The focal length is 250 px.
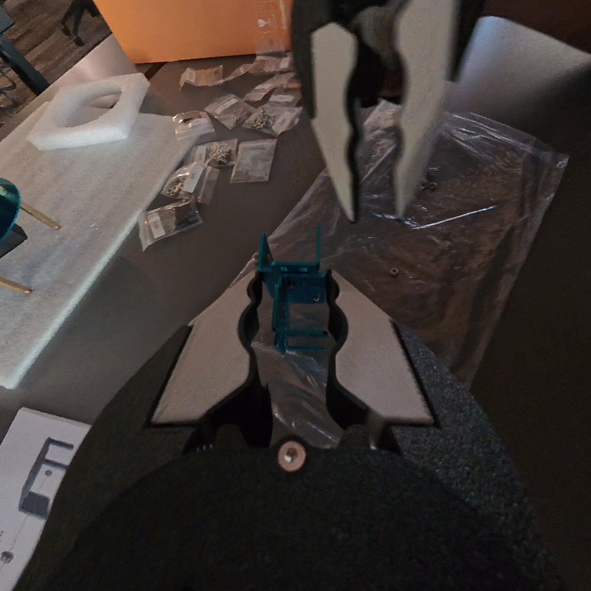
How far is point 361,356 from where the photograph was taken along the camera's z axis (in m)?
0.080

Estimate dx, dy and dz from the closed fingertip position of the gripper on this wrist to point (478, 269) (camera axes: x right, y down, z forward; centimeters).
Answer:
(13.2, -0.5, 2.6)

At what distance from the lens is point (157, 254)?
0.225m

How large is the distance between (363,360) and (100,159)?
1.204 feet

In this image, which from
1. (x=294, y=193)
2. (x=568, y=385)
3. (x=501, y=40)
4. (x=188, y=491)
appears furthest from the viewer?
(x=501, y=40)

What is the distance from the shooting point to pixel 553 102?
0.231 m

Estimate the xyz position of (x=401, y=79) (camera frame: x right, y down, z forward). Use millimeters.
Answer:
(70, -143, 164)

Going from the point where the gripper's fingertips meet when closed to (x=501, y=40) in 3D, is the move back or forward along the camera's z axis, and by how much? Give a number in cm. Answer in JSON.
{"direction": "forward", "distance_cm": 12.6}

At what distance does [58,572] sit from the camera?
38 mm

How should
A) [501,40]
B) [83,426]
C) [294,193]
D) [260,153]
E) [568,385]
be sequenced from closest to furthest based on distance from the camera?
[568,385]
[83,426]
[294,193]
[260,153]
[501,40]

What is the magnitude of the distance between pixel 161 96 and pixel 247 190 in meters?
0.228

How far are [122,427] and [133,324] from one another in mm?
166

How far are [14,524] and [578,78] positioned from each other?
1.884 ft

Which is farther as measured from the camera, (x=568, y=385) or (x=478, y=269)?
(x=478, y=269)

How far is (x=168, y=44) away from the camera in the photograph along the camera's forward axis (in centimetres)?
34.5

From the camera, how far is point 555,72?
0.809 feet

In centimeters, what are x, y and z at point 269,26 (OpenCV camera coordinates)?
(-3.2, -33.3, 30.7)

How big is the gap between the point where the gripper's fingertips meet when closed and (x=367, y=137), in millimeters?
186

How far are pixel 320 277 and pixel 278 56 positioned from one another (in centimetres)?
36.7

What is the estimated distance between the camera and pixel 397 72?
0.515 ft

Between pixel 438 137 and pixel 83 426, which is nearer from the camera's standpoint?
pixel 83 426

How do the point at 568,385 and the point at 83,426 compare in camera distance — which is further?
the point at 83,426

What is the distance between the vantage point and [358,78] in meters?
0.139

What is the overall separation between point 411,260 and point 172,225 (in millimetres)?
212

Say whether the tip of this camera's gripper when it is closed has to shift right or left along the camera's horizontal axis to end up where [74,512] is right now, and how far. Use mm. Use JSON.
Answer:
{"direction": "left", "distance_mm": 42}

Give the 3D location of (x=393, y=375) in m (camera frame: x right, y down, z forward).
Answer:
(0.029, 0.024, 0.074)

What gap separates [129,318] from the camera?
0.203 metres
